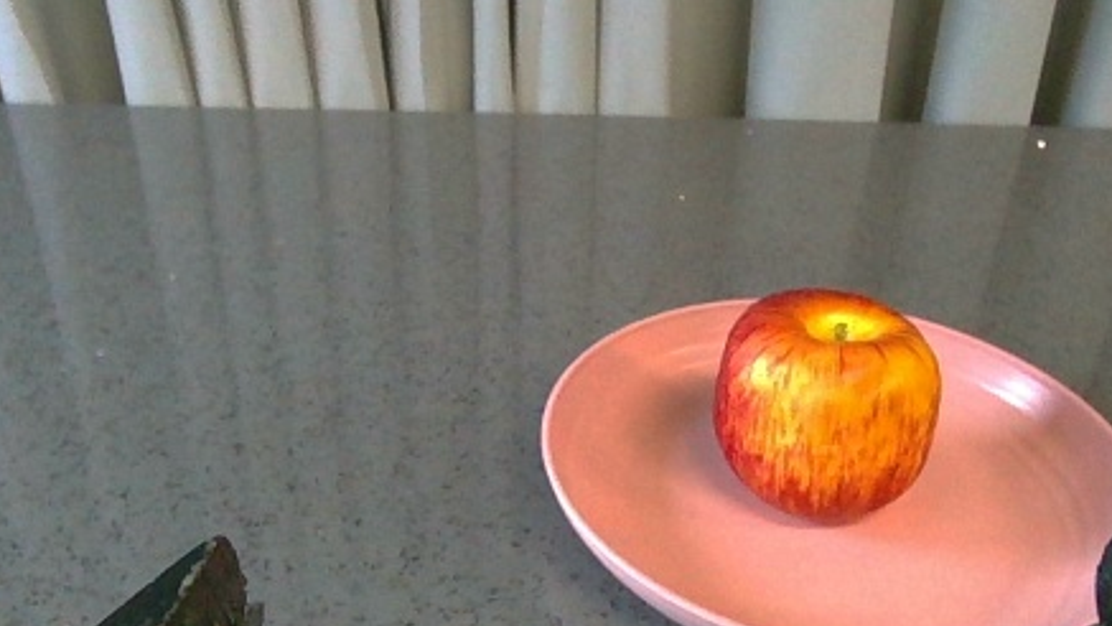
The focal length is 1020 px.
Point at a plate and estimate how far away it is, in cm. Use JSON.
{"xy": [639, 505], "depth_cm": 34.0}
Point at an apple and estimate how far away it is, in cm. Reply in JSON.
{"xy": [830, 403], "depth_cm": 30.1}
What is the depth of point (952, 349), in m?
0.398
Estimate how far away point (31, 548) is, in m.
0.325
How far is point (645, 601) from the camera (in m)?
0.308
